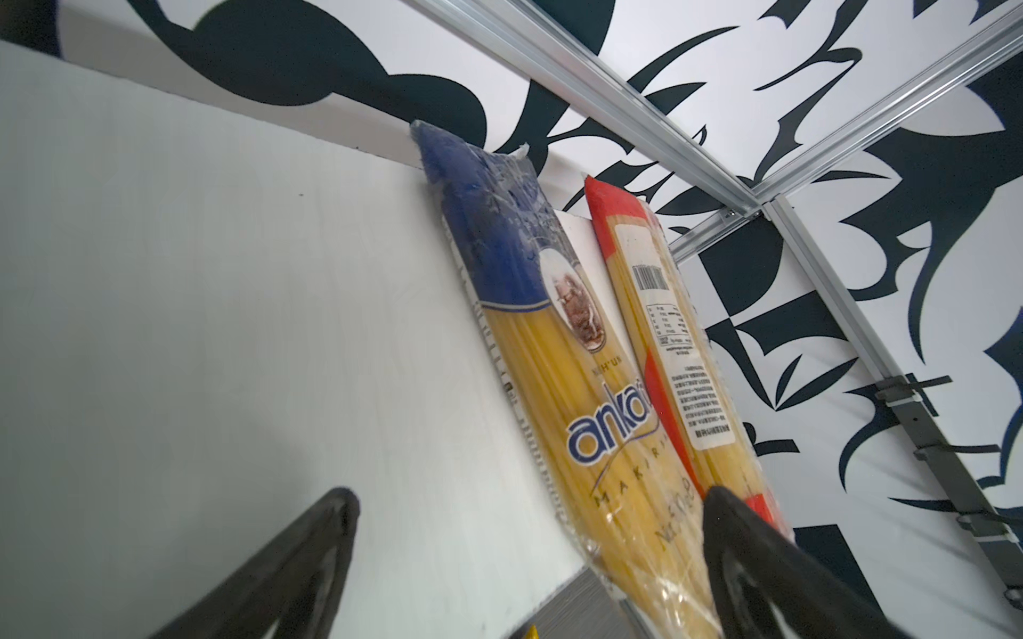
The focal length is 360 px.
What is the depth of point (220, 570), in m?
0.08
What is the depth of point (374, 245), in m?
0.15
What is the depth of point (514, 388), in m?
0.16
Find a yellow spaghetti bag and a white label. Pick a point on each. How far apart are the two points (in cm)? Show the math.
Yellow spaghetti bag: at (626, 500), depth ≈ 14.2 cm
White label: at (698, 400), depth ≈ 22.3 cm
Gap in the image plane ≈ 7.0 cm
Depth gap = 22.3 - 14.2 = 8.1 cm
Distance = sqrt(gap in the image plane^2 + depth gap^2) = sqrt(7.0^2 + 8.1^2) = 10.7 cm
